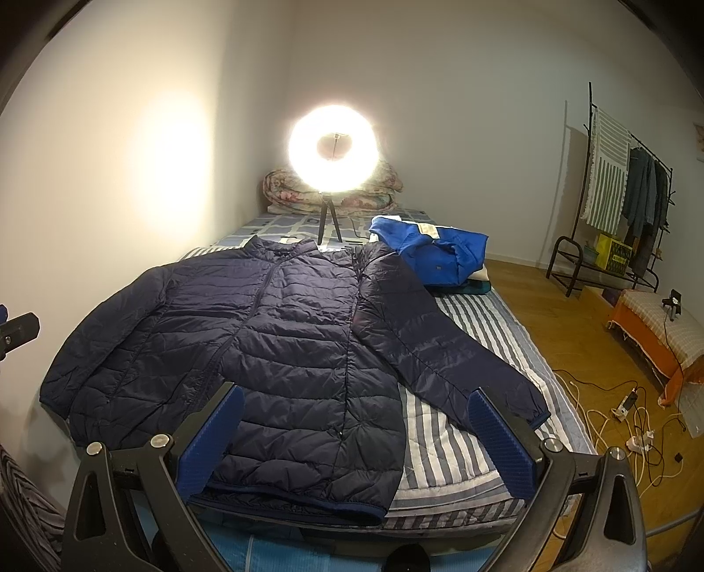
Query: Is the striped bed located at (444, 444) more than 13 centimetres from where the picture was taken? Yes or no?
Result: yes
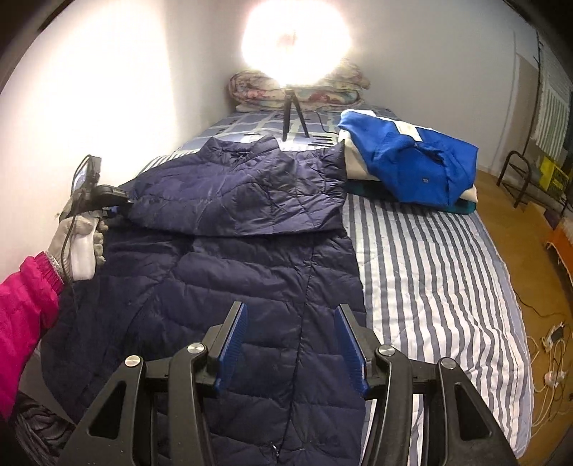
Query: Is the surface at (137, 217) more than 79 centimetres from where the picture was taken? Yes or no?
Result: no
